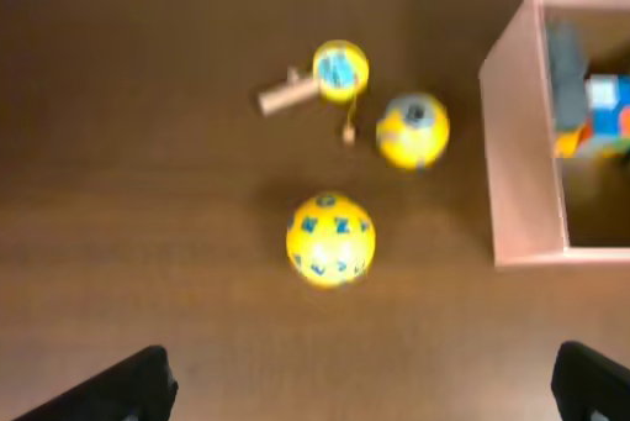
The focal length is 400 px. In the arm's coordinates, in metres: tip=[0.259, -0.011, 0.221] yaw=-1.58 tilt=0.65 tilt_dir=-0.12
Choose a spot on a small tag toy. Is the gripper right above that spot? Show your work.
Small tag toy: at (339, 70)
Spot straight below the gripper: (341, 318)
Gap right in the picture: about -0.007 m
Gap up in the picture: about 0.211 m
Picture right, in the arm's axes = (cos(yaw), sin(yaw)) = (cos(-1.58), sin(-1.58)) = (-0.009, -1.000)
Picture up, in the arm's axes = (-sin(yaw), cos(yaw)) = (1.000, -0.009)
Move = gap right * picture right + gap up * picture up = -0.007 * (-0.009, -1.000) + 0.211 * (1.000, -0.009) = (0.211, 0.005) m
New position = tip + move = (0.259, -0.011) + (0.211, 0.005) = (0.470, -0.006) m
Length of the move = sqrt(0.211^2 + 0.005^2) = 0.211 m
Lined up (within 0.02 m)? 0.211 >= 0.02, so no
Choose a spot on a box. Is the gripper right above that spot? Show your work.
Box: at (523, 161)
Spot straight below the gripper: (341, 318)
Gap right in the picture: about 0.128 m
Gap up in the picture: about 0.115 m
Picture right, in the arm's axes = (cos(yaw), sin(yaw)) = (cos(-1.58), sin(-1.58)) = (-0.009, -1.000)
Picture up, in the arm's axes = (-sin(yaw), cos(yaw)) = (1.000, -0.009)
Move = gap right * picture right + gap up * picture up = 0.128 * (-0.009, -1.000) + 0.115 * (1.000, -0.009) = (0.114, -0.129) m
New position = tip + move = (0.259, -0.011) + (0.114, -0.129) = (0.373, -0.140) m
Length of the move = sqrt(0.114^2 + (-0.129)^2) = 0.172 m
Lined up (within 0.02 m)? 0.172 >= 0.02, so no
